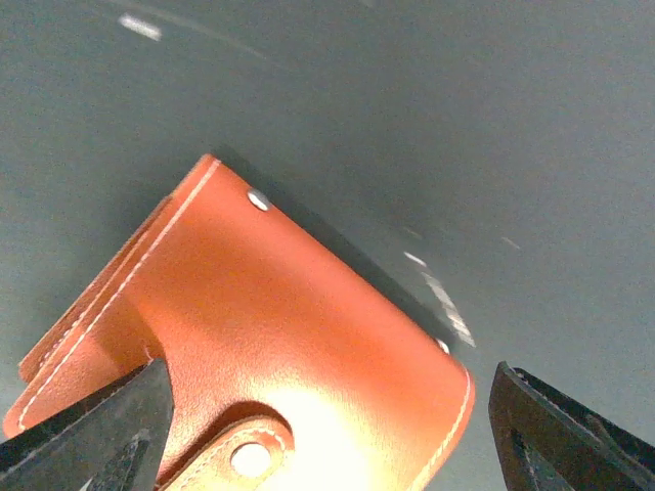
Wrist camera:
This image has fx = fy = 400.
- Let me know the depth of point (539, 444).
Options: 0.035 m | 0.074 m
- 0.074 m
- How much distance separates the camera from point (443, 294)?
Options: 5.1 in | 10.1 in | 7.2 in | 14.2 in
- 5.1 in
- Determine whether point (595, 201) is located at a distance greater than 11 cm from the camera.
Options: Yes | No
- Yes
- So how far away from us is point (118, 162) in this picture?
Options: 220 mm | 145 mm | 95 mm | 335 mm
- 95 mm
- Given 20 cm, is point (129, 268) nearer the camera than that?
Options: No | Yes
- Yes
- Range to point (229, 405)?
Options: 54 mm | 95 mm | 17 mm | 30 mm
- 95 mm
